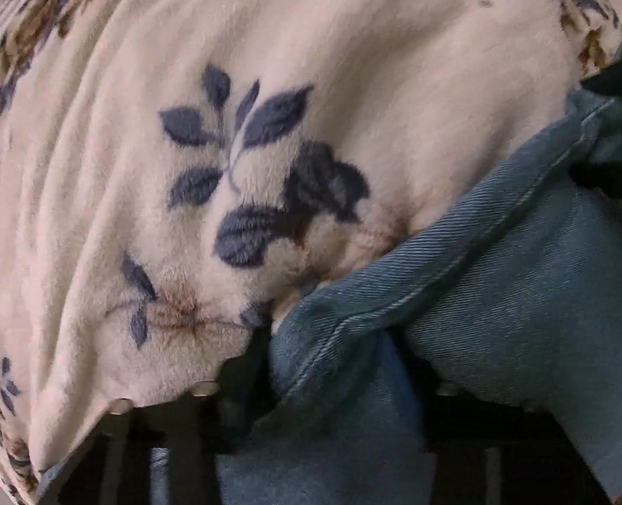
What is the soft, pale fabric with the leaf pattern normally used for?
It is normally used as a blanket or cover to provide warmth and comfort.
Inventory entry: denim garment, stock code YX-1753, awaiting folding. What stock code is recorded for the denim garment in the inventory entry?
The recorded stock code is YX-1753.
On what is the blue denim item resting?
The blue denim item is resting on the pale, floral-patterned fabric.
Not the pixel distance, the real one: how far is the point at (267, 68) from the pants at (514, 312) (millimeters)? Return JSON.
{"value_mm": 141}
What distance separates the pants at (514, 312) from the camera (millimeters)? Return JSON.
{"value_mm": 92}
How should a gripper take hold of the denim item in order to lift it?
Pinch a thick fold firmly and lift slowly.
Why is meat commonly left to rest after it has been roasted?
Resting allows the juices to redistribute, so the meat stays moist when it is carved.
